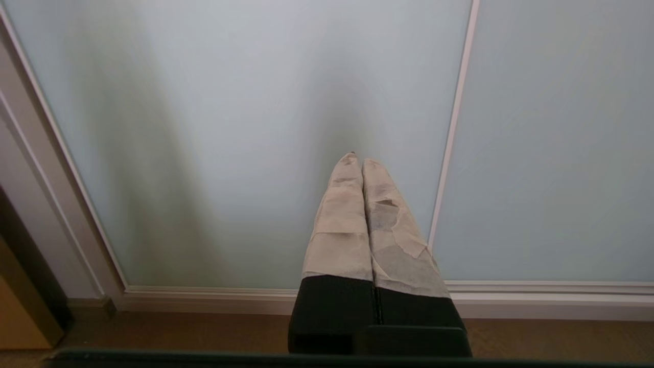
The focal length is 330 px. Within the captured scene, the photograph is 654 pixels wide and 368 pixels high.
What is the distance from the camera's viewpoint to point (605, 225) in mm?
755

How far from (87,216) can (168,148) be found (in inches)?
12.80

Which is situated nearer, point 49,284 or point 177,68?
point 177,68

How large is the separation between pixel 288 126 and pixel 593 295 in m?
0.88

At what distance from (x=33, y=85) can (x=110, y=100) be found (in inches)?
6.42

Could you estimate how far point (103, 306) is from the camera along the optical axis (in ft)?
3.05

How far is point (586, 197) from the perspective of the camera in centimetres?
72.3

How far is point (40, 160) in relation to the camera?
0.69 metres

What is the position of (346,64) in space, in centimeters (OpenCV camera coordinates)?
(3.2, -22.5, 61.3)

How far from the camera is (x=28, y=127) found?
26.18 inches

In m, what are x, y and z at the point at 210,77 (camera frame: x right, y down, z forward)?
(-0.226, -0.206, 0.629)

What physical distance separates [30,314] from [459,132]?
3.639 feet

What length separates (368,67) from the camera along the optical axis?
61.3 centimetres

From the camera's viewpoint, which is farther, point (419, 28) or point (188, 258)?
point (188, 258)

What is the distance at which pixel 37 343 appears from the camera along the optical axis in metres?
0.87

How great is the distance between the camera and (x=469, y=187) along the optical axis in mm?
715

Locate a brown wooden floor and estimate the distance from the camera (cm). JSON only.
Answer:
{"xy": [561, 338], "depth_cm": 86.8}

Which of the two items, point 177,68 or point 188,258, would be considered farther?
point 188,258
